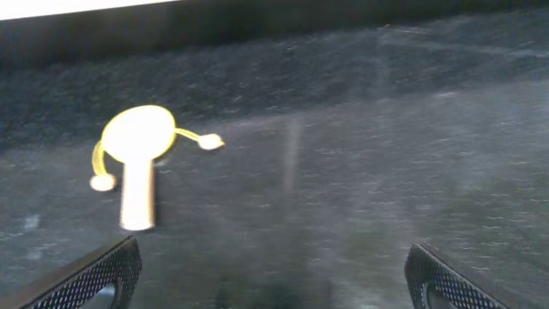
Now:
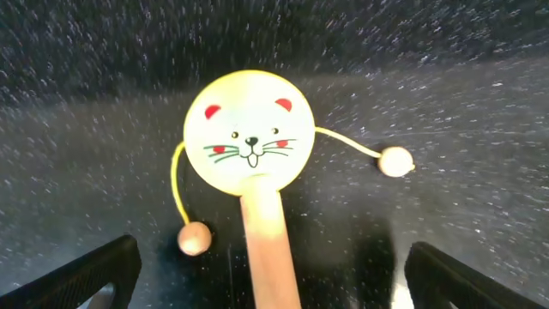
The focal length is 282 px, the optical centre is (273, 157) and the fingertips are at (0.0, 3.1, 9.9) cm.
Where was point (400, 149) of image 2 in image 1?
[213, 135]
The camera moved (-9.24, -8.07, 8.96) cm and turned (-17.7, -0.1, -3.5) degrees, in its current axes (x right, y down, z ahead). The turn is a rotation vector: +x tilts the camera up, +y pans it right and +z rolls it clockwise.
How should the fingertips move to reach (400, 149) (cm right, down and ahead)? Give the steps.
In image 1: (213, 135)
Lens distortion: small
Corrected for the turn = (213, 135) rotated by (17.7, 0.1, 3.5) degrees = (213, 38)
Parallax in x = 213 - 400 = -187 px
Pixels from centre = 213 - 273 = -60 px
Depth = (focal length * move right - pixels from centre * move ahead) / parallax = (282 * (-9.24) - (-60) * 8.96) / (-187) = (-2605.68 - (-537.6)) / (-187) = -2068.08 / (-187) = 11.1 cm
Right of the camera = (x - centre x) * depth / focal length = (400 - 273) * 11.1 / 282 = 5.0 cm
Down from the camera = (y - centre y) * depth / focal length = (149 - 157) * 11.1 / 282 = -0.3 cm
Offset = (right, down, depth) - fingertips = (5.0, -0.3, 11.1) - (0.0, 3.1, 9.9) = (5.0, -3.4, 1.2) cm
If I closed now, would that point be between the fingertips? no
